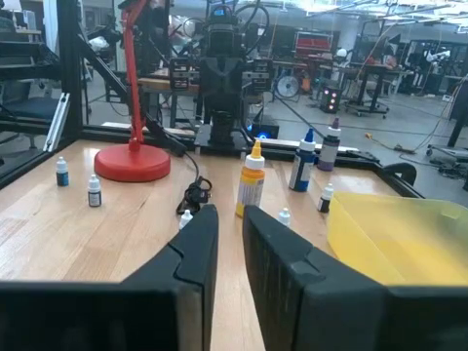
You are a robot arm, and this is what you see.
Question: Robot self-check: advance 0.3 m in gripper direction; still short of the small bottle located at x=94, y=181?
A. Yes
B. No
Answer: A

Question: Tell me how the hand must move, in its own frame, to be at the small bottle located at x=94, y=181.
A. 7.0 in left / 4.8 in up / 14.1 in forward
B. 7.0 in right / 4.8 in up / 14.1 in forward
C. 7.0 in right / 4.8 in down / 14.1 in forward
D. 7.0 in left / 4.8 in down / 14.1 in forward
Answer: D

